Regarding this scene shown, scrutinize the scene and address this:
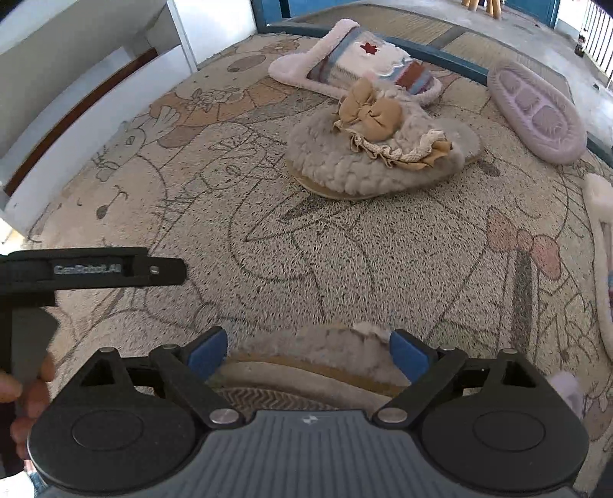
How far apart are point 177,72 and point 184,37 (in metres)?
0.080

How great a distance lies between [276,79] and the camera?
1.312 ft

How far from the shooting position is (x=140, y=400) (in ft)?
0.184

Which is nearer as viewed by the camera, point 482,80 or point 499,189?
point 499,189

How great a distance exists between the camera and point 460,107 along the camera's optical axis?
1.121 ft

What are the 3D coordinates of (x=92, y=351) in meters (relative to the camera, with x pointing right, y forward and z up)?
(-0.236, 0.235, -0.093)

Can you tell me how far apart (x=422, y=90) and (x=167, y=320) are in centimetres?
40.4

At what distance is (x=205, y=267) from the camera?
0.264 m

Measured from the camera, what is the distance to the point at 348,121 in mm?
248

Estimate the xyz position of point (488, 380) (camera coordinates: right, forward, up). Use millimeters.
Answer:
(51, 65, -33)

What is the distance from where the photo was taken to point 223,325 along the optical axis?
237 millimetres

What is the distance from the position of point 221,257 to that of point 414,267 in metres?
0.179

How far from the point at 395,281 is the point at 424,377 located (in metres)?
0.172

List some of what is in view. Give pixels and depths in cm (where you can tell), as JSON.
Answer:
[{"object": "upturned lilac slipper", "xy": [536, 111]}, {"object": "tan bow", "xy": [383, 119], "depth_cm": 22.2}, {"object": "striped pink-trimmed slipper", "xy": [356, 61], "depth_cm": 30.6}, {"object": "cartoon-printed rug", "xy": [306, 261], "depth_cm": 25.5}]

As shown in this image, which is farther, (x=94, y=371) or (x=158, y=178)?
(x=158, y=178)

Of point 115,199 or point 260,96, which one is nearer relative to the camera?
point 115,199

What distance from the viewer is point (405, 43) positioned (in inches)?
16.77

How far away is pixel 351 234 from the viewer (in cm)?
26.2
